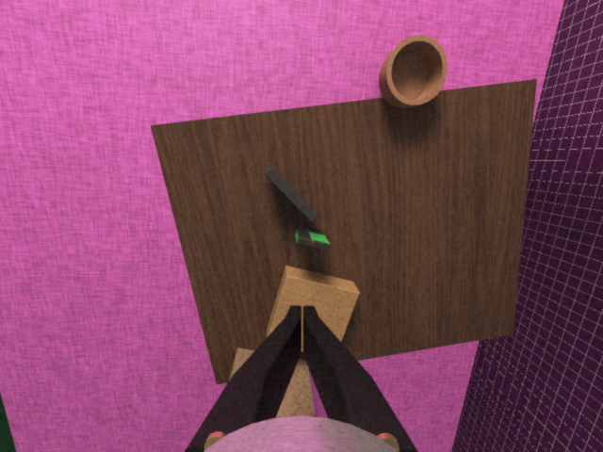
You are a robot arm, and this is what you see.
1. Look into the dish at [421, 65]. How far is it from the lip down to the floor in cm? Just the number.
2
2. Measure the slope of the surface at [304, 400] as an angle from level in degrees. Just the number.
90
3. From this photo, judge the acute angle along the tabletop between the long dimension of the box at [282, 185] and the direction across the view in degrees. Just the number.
46
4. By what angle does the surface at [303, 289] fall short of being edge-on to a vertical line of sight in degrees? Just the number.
90
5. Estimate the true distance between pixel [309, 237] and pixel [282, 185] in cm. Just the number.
5
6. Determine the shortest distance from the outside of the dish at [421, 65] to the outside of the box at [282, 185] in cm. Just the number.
12
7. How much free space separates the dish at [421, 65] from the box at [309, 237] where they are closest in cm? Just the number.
14
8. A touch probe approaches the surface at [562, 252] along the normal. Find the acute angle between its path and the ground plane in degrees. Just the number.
0
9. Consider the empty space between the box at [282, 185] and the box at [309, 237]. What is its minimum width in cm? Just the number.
1
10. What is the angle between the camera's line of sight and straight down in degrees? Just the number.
15
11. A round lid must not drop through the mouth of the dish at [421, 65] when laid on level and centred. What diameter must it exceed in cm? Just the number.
5
